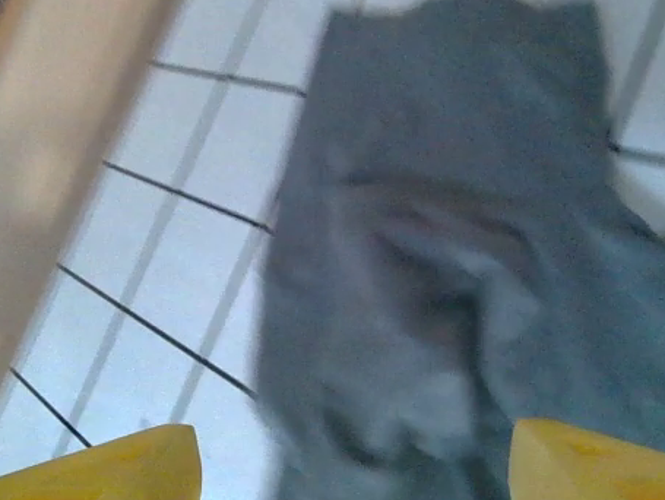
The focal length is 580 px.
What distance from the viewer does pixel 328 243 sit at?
0.363 metres

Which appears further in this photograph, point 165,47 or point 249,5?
point 165,47

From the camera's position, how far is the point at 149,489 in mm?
73

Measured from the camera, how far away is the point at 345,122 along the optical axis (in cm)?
38.1

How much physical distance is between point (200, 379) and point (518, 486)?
1.072 ft

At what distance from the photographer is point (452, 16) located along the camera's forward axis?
357 millimetres

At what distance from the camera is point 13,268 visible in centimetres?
53.6

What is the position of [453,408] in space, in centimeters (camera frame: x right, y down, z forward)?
(6.1, 8.0, 29.1)

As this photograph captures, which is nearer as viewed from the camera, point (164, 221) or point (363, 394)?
point (363, 394)

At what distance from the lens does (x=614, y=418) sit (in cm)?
25.1

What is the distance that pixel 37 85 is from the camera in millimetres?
505

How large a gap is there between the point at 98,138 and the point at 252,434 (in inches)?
13.66

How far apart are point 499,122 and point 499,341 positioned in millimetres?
123

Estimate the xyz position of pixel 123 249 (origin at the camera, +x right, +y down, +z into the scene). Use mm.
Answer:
(-170, -1, 472)

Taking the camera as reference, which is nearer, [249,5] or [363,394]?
[363,394]

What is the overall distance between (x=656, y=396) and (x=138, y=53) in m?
0.521

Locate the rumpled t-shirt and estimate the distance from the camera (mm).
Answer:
[459,247], 312 mm

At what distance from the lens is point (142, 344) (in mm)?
431
